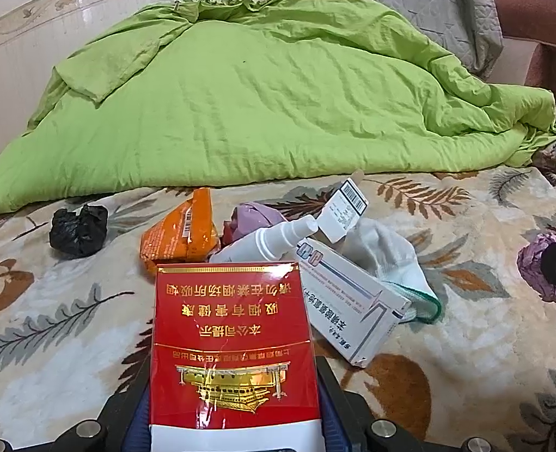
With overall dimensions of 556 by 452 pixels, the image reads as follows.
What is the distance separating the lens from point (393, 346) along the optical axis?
0.209 meters

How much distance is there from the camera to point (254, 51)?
62.9 centimetres

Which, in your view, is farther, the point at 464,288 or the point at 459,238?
the point at 459,238

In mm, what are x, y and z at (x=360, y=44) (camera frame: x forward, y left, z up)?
(690, -202, 428)

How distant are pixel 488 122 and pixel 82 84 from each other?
0.817 meters

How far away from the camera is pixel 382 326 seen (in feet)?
0.616

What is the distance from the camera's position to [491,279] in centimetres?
26.4

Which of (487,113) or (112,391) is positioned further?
(487,113)

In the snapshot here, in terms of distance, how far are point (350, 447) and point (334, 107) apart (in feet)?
1.972

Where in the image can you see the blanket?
[484, 432]

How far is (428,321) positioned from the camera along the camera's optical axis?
23.0 centimetres

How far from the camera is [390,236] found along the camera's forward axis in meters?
0.259

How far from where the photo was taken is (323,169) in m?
0.524

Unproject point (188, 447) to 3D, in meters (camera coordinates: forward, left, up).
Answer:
(0.079, 0.025, -0.064)

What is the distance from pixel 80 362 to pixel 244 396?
17.2 cm

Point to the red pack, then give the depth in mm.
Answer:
(233, 350), 105 mm

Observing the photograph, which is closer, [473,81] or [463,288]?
[463,288]

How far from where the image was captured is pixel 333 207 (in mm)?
302

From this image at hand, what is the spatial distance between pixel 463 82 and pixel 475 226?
0.478 meters
